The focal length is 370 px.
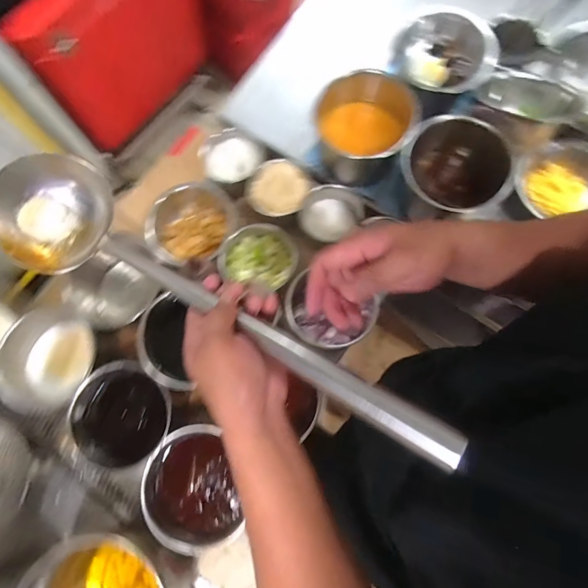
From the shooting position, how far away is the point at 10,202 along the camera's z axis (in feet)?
1.515

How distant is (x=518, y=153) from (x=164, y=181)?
159.3 centimetres

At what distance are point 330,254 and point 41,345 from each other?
0.596 m

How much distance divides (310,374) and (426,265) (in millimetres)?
142

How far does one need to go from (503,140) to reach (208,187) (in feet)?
1.771

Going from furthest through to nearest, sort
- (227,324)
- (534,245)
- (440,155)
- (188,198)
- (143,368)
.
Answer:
(188,198), (440,155), (143,368), (534,245), (227,324)

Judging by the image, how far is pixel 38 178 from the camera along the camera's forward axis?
0.469 meters

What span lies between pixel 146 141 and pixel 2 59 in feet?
2.241

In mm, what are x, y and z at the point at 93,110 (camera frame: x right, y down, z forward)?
(-845, -771, 1569)

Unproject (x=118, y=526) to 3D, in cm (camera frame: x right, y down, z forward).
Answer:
(-35.6, 46.9, 72.3)

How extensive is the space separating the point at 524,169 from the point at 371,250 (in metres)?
0.499

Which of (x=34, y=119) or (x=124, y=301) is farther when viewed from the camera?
(x=34, y=119)

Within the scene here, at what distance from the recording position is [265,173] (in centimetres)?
74.4

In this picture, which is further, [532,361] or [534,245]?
[534,245]

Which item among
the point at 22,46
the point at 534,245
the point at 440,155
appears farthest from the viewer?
the point at 22,46

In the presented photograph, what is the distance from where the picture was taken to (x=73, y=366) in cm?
67.2

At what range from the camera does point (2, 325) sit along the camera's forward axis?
0.735 meters

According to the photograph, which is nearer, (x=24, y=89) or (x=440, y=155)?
(x=440, y=155)

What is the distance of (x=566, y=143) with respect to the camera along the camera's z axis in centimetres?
69.0

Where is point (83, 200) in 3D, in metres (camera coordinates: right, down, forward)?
(-0.287, -0.126, 0.502)

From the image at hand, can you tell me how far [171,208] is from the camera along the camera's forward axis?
77.0 centimetres

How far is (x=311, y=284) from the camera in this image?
1.196 ft

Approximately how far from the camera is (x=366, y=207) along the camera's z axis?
0.730m
